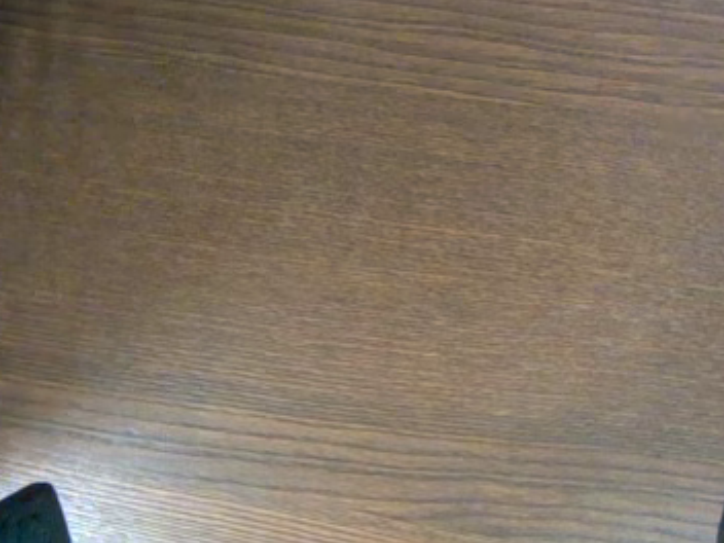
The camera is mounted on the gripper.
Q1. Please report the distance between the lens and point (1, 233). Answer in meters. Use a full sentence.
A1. Point (1, 233) sits 0.302 m from the camera.

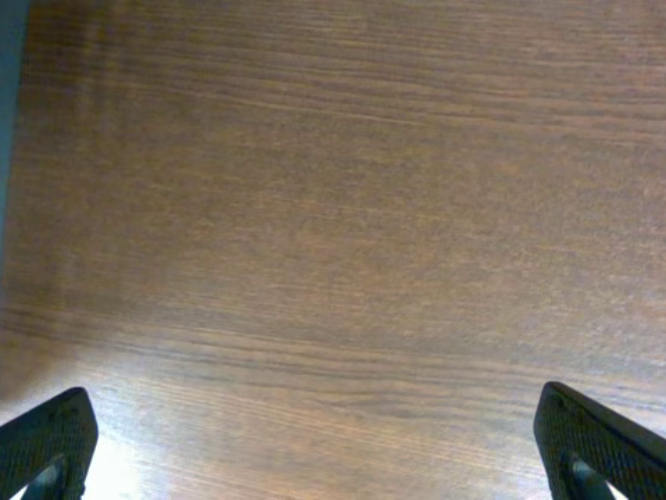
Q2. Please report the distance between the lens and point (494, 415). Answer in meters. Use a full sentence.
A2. Point (494, 415) sits 0.256 m from the camera.

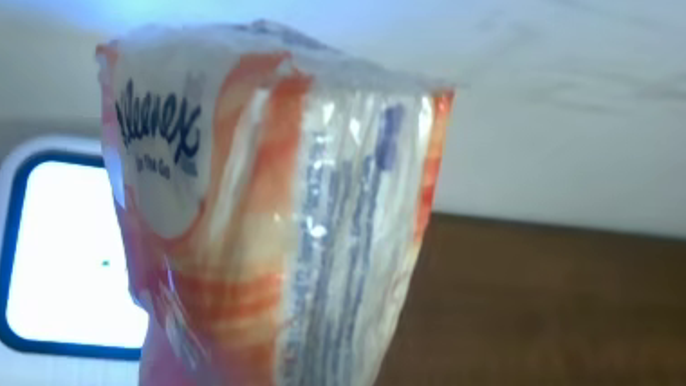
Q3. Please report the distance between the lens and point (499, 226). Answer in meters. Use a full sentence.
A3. Point (499, 226) sits 0.420 m from the camera.

